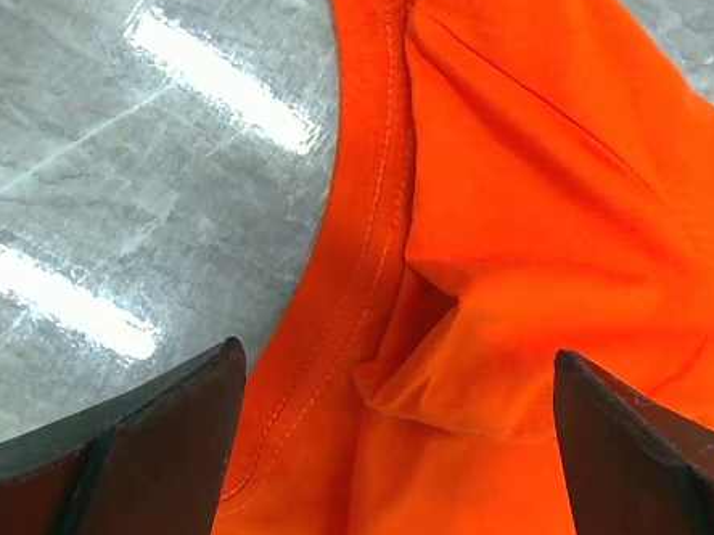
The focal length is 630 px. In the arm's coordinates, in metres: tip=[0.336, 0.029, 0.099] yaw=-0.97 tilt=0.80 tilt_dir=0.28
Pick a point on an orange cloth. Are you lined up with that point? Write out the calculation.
Orange cloth: at (541, 195)
Where the gripper would land if it went straight down: (337, 305)
Offset right in the picture: about 0.076 m
Offset up in the picture: about 0.040 m
Picture right, in the arm's axes = (cos(yaw), sin(yaw)) = (cos(-0.97), sin(-0.97)) = (0.565, -0.825)
Picture up, in the arm's axes = (-sin(yaw), cos(yaw)) = (0.825, 0.565)
Move = offset right * picture right + offset up * picture up = 0.076 * (0.565, -0.825) + 0.040 * (0.825, 0.565) = (0.076, -0.040) m
New position = tip + move = (0.336, 0.029) + (0.076, -0.040) = (0.412, -0.011) m
Distance to move = sqrt(0.076^2 + (-0.040)^2) = 0.086 m
Lined up (within 0.02 m)? 0.086 >= 0.02, so no
